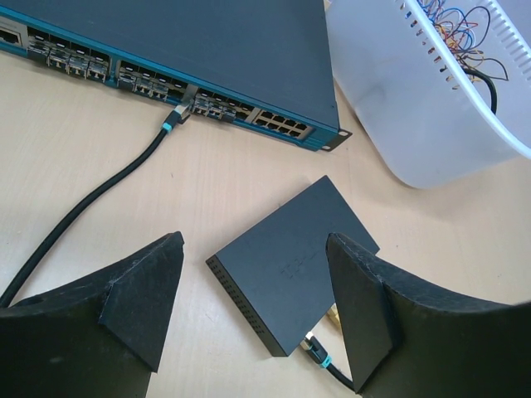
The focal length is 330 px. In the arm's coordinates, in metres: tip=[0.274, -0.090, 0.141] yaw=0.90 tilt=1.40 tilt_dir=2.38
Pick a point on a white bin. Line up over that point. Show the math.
White bin: at (436, 133)
Spot straight below the gripper: (181, 295)
Error right in the image ≈ 0.240 m
Error up in the image ≈ 0.184 m
Image right, in the arm's axes = (cos(yaw), sin(yaw)) = (cos(0.90), sin(0.90)) = (0.622, 0.783)
Image up, in the arm's axes = (-sin(yaw), cos(yaw)) = (-0.783, 0.622)
Move = error right × image right + error up × image up = 0.240 × (0.622, 0.783) + 0.184 × (-0.783, 0.622) = (0.005, 0.302) m
Target = tip + move = (0.274, -0.090) + (0.005, 0.302) = (0.279, 0.212) m
Length of the move = √(0.005² + 0.302²) = 0.302 m
Already lined up (within 0.02 m)? 0.302 ≥ 0.02, so no
